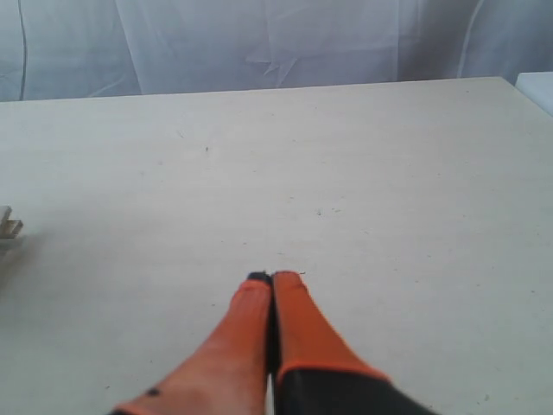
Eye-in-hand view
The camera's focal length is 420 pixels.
[request] closer one? the point at (58, 282) / the point at (524, 121)
[reply] the point at (58, 282)
[request] From the camera's point of view, is the point at (263, 132) or the point at (146, 42) farther away?
[reply] the point at (146, 42)
[request] how far away is the point at (226, 380) from the point at (58, 282)
[reply] around 0.35 m
[request] What's the distance from my viewpoint to the point at (204, 316)?
[reply] around 0.33 m
[request] Depth to the point at (247, 251), please.
[reply] around 0.38 m
